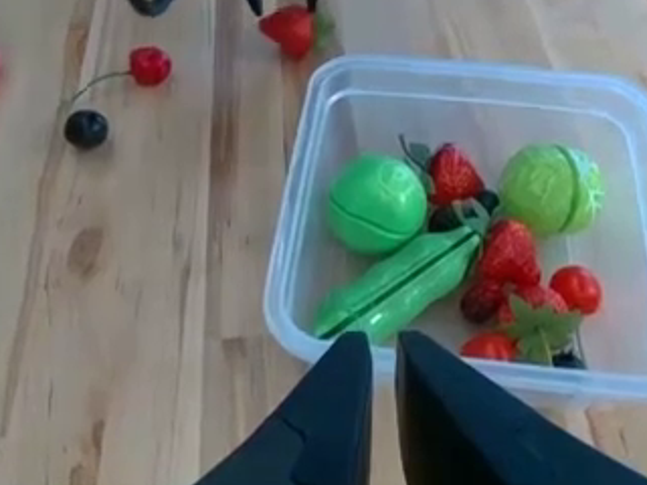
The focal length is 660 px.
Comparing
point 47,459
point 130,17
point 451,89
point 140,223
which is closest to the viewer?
point 47,459

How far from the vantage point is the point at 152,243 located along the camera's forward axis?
358mm

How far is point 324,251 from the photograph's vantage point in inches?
14.23

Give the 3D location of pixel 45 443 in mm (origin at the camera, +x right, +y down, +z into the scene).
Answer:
(-127, 92, 296)

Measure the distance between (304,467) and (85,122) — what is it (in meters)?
0.37

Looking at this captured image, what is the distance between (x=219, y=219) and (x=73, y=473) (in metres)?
0.15

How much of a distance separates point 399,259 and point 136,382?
0.14 m

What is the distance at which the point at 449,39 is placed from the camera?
47.2 cm

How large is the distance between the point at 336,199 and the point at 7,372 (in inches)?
7.31

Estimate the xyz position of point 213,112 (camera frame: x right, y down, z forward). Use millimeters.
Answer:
(-69, -82, 414)

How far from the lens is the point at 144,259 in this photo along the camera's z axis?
35.2 cm

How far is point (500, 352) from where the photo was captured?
0.32 m

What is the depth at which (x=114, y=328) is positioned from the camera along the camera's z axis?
1.078 feet

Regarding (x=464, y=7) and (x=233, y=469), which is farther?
(x=464, y=7)

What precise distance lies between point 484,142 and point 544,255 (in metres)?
0.08

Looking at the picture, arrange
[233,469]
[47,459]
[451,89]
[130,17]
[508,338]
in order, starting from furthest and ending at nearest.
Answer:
1. [130,17]
2. [451,89]
3. [508,338]
4. [47,459]
5. [233,469]

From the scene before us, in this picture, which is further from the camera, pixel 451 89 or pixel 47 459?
pixel 451 89

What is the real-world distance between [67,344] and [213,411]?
0.272ft

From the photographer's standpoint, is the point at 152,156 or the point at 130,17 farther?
the point at 130,17

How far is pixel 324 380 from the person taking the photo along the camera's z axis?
85 millimetres

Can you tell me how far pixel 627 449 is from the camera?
0.965 feet

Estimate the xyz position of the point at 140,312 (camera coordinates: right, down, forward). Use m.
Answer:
(-0.093, 0.036, 0.334)

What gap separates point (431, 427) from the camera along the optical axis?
8.2 centimetres
